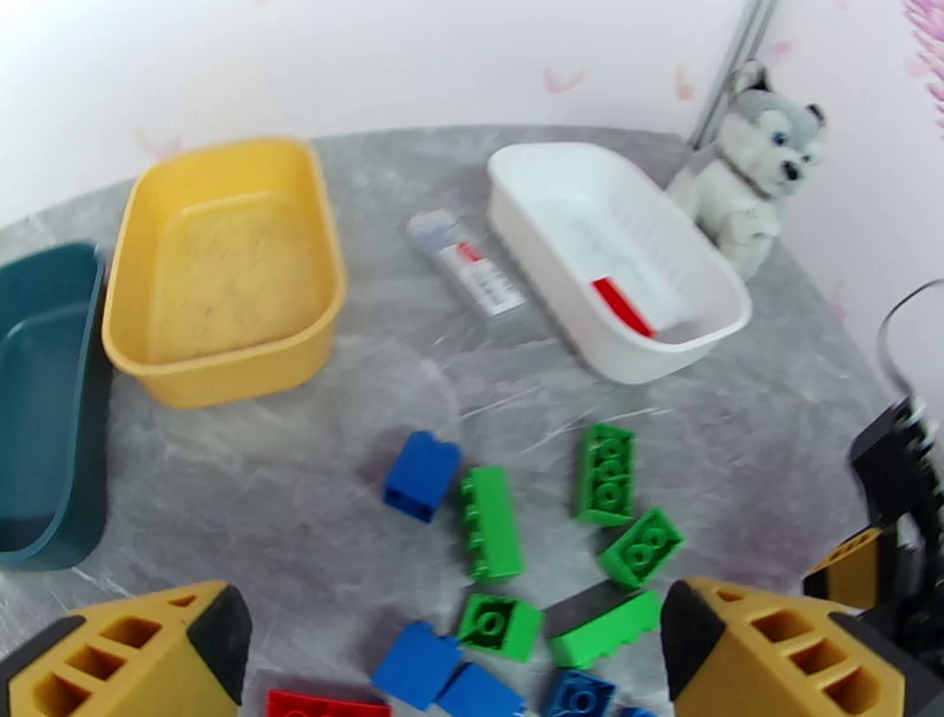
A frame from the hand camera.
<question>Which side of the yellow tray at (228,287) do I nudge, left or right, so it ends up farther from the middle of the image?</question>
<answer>right</answer>
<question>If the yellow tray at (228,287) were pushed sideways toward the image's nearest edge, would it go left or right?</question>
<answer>left</answer>
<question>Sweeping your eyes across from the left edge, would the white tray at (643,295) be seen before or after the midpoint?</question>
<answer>after</answer>
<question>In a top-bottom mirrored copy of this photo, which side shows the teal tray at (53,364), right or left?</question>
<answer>left</answer>
